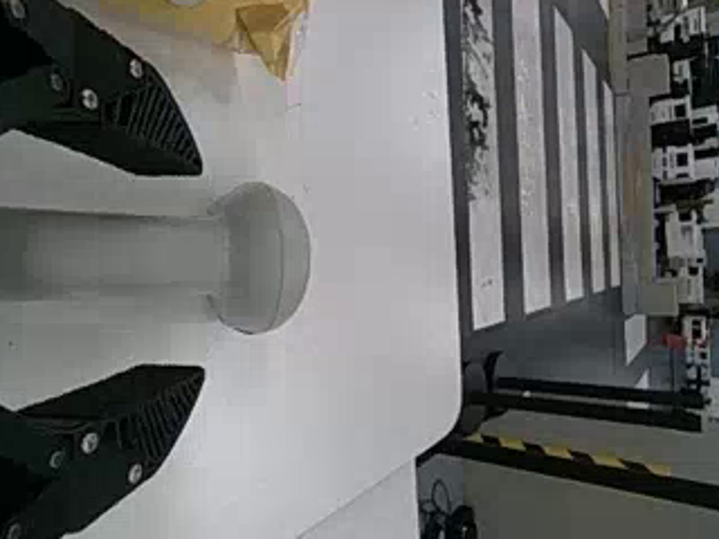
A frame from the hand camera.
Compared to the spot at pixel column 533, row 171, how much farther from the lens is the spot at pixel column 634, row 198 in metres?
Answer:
2.97
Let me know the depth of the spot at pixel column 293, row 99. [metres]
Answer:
0.31
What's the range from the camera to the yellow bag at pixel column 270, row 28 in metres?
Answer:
0.24
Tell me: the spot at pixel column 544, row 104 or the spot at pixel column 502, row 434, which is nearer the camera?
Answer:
spot at pixel column 502, row 434
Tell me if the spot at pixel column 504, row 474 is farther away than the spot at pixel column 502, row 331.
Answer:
No
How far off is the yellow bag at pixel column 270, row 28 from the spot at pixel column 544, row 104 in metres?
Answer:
3.53
